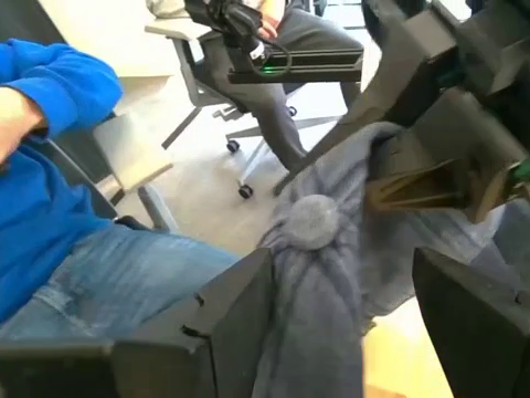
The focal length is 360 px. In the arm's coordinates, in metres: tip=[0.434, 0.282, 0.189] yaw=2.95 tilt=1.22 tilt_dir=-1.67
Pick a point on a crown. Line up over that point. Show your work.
Crown: pixel (310, 275)
Going straight down, the gripper lands at: (346, 260)
Gap right in the picture ~ -0.010 m
Gap up in the picture ~ -0.007 m
Picture right, in the arm's axes = (cos(yaw), sin(yaw)) = (cos(2.95), sin(2.95)) = (-0.982, 0.190)
Picture up, in the arm's axes = (-sin(yaw), cos(yaw)) = (-0.190, -0.982)
Move = gap right * picture right + gap up * picture up = -0.010 * (-0.982, 0.190) + (-0.007) * (-0.190, -0.982) = (0.011, 0.005) m
New position = tip + move = (0.434, 0.282) + (0.011, 0.005) = (0.445, 0.287) m
Distance to move = sqrt(0.011**2 + 0.005**2) = 0.012 m
Lined up already (within 0.02 m)? 0.012 < 0.02, so yes
